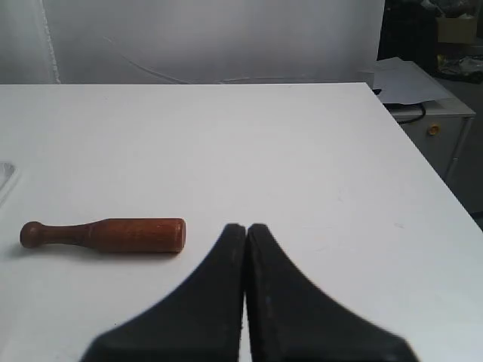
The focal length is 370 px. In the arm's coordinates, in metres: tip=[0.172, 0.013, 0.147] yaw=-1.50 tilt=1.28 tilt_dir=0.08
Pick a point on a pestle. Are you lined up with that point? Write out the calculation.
Pestle: pixel (104, 236)
Going straight down, the gripper lands: below the picture
Error right in the picture: about -0.122 m
Error up in the picture: about 0.154 m
Picture right, in the arm's axes = (cos(yaw), sin(yaw)) = (cos(-1.50), sin(-1.50)) = (0.071, -0.997)
Picture up, in the arm's axes = (-sin(yaw), cos(yaw)) = (0.997, 0.071)
Move = error right * picture right + error up * picture up = -0.122 * (0.071, -0.997) + 0.154 * (0.997, 0.071) = (0.145, 0.133) m
Goal = tip + move = (0.172, 0.013) + (0.145, 0.133) = (0.317, 0.146) m
Length of the move = sqrt(0.145^2 + 0.133^2) = 0.197 m
Lined up (within 0.02 m)? 0.197 >= 0.02, so no
